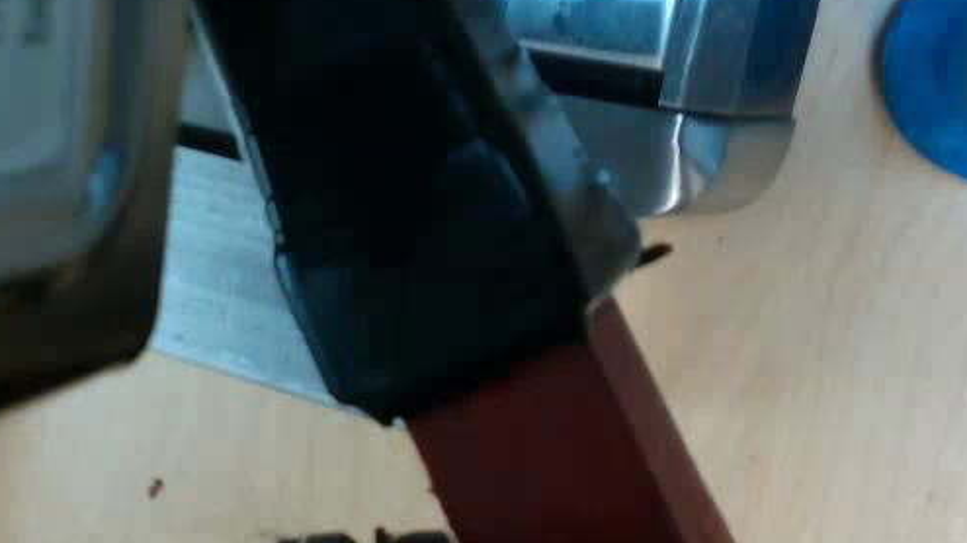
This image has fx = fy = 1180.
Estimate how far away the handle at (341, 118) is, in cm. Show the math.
True size ≈ 2.3 cm
Edge pixels: (248, 161), (513, 39)
Size in the image = √((513 − 248)² + (161 − 39)²) = 292 px
Distance from the camera = focal length × true size ÷ size in the image = 1180 × 2.3 ÷ 292 = 9.3 cm
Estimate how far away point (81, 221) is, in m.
0.069
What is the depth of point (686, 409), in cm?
28.1
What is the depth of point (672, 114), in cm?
21.6
